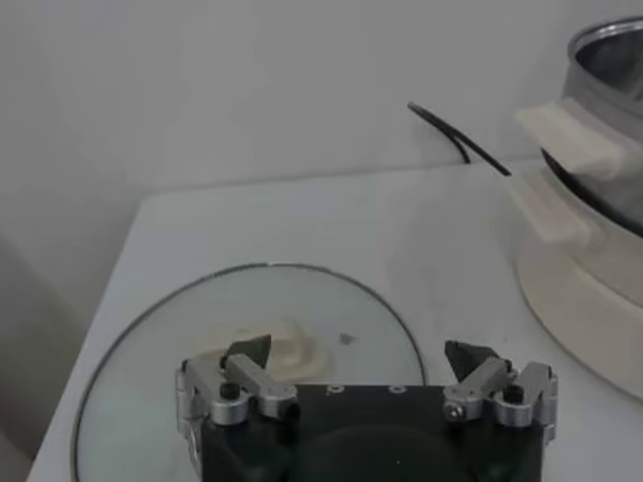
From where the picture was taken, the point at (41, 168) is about 55.7 cm away.
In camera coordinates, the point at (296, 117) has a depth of 54.9 cm.
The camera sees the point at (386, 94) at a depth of 54.1 cm.
